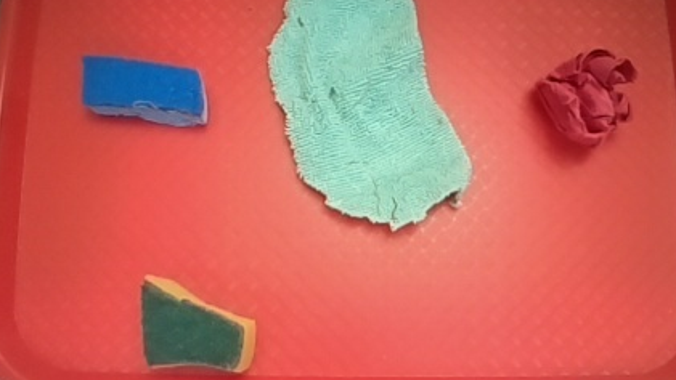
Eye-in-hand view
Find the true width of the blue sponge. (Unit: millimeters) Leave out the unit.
31
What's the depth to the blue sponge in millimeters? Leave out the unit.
272
